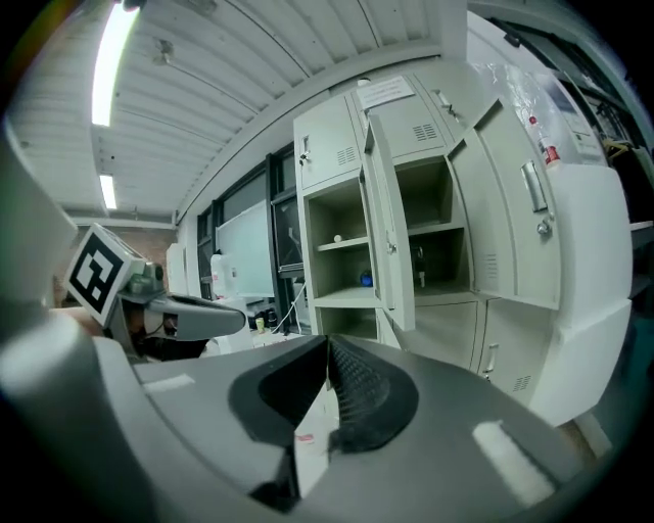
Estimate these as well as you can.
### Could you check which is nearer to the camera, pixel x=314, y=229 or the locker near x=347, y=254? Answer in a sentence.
Pixel x=314, y=229 is closer to the camera.

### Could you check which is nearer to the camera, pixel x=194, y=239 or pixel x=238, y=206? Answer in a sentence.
Pixel x=238, y=206 is closer to the camera.

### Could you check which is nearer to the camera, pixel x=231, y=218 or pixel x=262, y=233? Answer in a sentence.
Pixel x=262, y=233 is closer to the camera.

